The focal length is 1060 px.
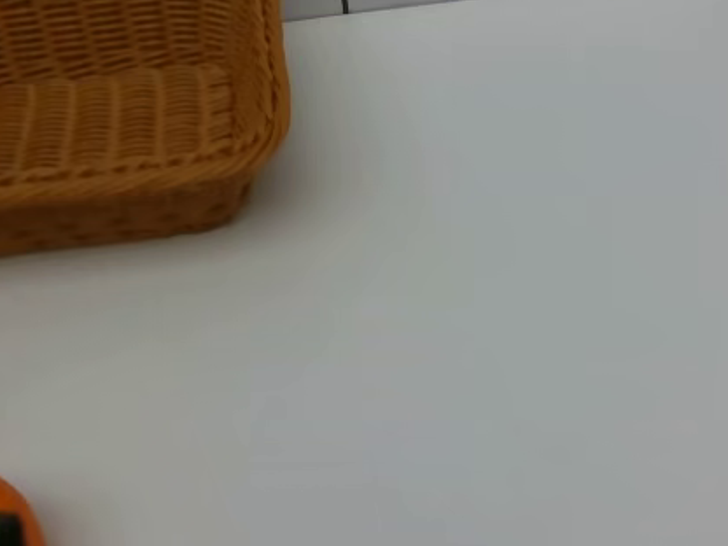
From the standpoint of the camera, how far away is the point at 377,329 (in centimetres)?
49.5

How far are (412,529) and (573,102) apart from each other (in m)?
0.288

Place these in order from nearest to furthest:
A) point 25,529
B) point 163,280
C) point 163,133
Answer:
1. point 25,529
2. point 163,280
3. point 163,133

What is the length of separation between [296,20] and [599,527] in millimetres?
401

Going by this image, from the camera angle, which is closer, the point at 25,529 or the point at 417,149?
the point at 25,529

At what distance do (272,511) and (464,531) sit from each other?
0.256ft

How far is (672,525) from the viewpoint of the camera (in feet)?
1.346

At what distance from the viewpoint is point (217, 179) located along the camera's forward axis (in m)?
0.495

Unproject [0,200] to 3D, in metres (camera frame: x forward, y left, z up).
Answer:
(0.483, 0.163, 0.033)

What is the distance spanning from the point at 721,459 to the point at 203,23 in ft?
1.271

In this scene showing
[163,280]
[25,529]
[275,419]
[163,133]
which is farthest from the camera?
[163,133]

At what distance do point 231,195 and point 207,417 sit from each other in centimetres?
11.7

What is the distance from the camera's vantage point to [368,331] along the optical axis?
49.4 cm

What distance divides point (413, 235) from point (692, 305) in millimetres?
138

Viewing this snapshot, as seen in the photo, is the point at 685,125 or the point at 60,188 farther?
the point at 685,125

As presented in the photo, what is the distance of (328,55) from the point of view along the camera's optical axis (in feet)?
2.147

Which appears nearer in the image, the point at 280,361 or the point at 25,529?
the point at 25,529

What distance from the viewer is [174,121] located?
615mm

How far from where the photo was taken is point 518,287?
1.661 ft

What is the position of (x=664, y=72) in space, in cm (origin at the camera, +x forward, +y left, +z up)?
(61.9, -17.3, 11.6)

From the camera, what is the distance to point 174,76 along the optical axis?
646mm

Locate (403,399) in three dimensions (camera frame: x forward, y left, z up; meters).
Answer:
(0.465, -0.017, -0.056)

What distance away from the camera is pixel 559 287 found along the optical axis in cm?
50.4
